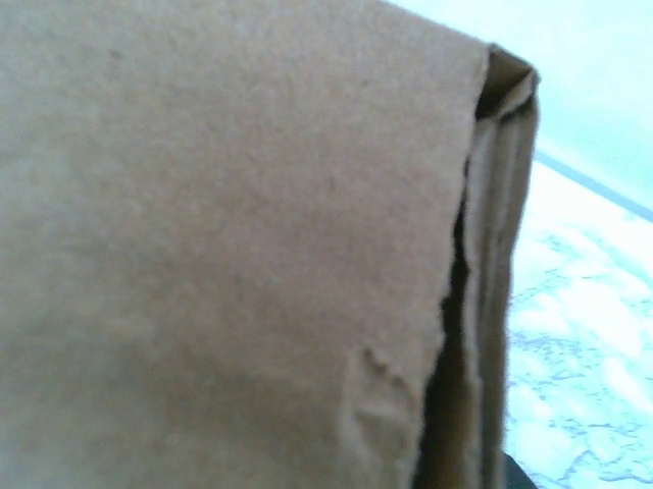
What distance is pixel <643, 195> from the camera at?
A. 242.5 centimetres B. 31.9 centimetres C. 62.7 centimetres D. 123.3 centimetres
B. 31.9 centimetres
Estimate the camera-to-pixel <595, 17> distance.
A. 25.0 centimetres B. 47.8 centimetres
A. 25.0 centimetres
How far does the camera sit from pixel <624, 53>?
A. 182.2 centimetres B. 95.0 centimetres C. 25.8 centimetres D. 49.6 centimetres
C. 25.8 centimetres
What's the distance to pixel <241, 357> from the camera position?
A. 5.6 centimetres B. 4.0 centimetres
B. 4.0 centimetres
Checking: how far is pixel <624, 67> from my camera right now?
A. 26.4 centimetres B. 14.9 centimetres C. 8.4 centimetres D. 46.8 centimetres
A. 26.4 centimetres
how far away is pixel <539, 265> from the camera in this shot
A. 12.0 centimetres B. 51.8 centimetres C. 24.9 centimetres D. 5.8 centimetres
C. 24.9 centimetres
